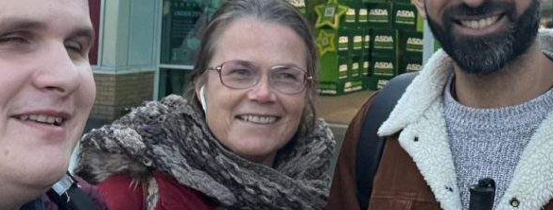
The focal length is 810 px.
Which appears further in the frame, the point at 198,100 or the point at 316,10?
the point at 316,10

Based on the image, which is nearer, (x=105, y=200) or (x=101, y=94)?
(x=105, y=200)

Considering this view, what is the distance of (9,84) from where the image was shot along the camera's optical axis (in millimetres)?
1534

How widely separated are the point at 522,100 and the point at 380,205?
1.64 feet

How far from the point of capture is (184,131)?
2.47 m

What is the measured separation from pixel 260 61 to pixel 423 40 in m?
8.04

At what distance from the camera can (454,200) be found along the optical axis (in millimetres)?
2136

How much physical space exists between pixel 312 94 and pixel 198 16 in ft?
30.1

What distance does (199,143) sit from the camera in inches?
96.4

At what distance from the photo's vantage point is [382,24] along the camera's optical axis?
10457mm

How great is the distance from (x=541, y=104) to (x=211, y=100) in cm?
99

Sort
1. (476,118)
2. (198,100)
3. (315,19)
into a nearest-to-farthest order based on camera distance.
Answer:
1. (476,118)
2. (198,100)
3. (315,19)

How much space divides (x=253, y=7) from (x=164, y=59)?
9.53m

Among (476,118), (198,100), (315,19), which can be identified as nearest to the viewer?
(476,118)

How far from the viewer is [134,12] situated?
1166cm

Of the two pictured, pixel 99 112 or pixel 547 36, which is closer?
pixel 547 36

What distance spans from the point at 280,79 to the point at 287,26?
173mm

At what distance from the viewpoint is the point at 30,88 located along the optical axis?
61.8 inches

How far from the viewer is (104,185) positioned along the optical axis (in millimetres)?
2377

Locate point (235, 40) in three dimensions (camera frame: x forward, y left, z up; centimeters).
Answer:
(251, 12, 20)

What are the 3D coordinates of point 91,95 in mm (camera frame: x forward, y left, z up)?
(1708, 364, 21)

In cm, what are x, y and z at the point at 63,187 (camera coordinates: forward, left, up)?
(195, 47, -19)

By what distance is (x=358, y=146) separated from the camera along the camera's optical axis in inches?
99.2
